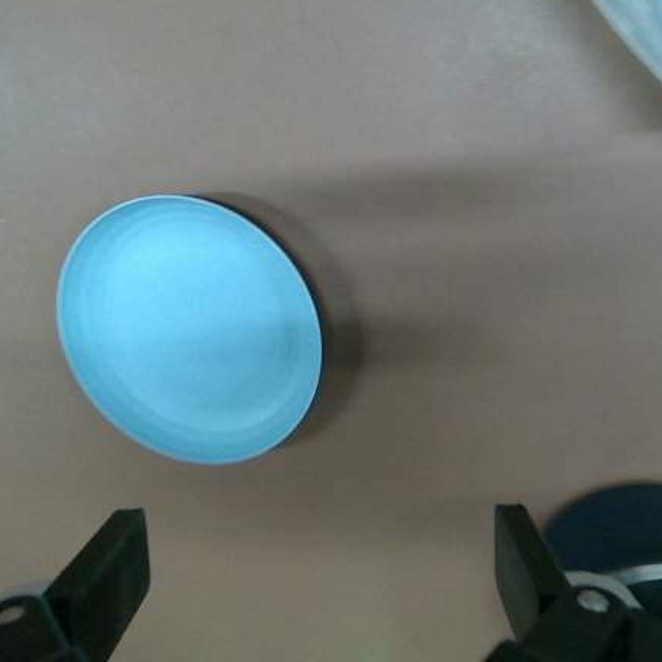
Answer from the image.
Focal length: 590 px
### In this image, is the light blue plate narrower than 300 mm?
Yes

